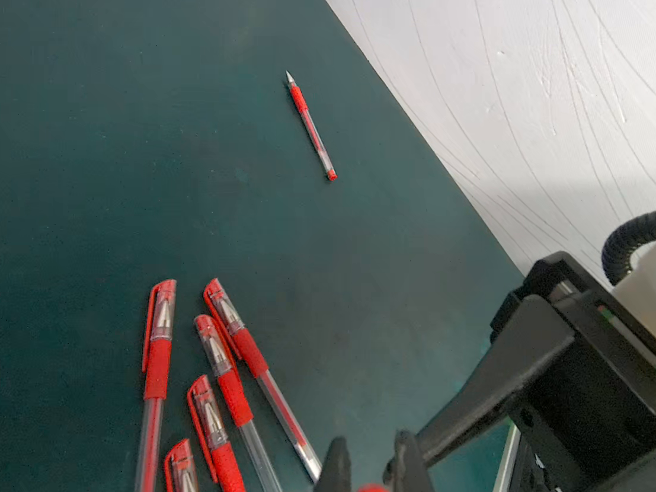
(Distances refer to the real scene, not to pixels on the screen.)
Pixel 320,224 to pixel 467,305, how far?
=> 20.8 centimetres
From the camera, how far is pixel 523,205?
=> 60.2 centimetres
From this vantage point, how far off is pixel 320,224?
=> 36.3 centimetres
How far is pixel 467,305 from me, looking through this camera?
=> 45.0 centimetres
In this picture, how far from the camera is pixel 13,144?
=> 23.7 centimetres
